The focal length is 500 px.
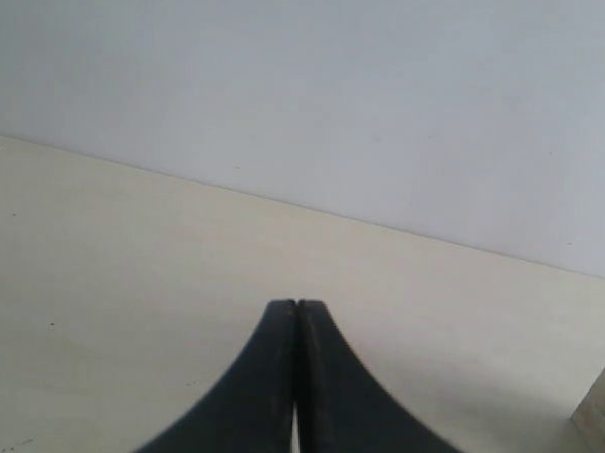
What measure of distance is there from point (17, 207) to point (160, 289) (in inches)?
7.70

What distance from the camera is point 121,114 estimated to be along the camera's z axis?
0.655m

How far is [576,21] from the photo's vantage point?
1.927ft

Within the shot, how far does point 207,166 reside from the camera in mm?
691

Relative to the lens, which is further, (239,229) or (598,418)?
(239,229)

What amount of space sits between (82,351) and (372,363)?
0.807 ft

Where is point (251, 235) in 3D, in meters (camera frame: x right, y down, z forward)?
(-0.062, 0.011, 0.613)

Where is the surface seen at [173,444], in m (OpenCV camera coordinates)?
(-0.016, 0.027, 0.064)

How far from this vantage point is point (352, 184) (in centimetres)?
70.2

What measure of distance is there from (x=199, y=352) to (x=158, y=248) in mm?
156

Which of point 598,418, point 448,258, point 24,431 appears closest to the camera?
point 24,431

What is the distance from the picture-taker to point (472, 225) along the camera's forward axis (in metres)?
0.734

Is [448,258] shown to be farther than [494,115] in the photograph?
Yes

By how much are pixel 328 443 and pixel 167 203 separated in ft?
1.931

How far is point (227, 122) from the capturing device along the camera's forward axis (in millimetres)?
657

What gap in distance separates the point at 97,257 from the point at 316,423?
0.470 meters

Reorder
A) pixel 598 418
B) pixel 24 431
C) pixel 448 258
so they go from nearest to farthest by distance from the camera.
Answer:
1. pixel 24 431
2. pixel 598 418
3. pixel 448 258

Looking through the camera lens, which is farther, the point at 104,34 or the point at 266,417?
the point at 104,34

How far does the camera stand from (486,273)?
0.688 meters

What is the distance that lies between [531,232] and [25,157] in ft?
2.287

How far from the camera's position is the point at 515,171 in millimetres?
689

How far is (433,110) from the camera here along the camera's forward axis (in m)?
0.645

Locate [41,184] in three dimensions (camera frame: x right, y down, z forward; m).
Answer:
(-0.307, -0.050, 0.587)
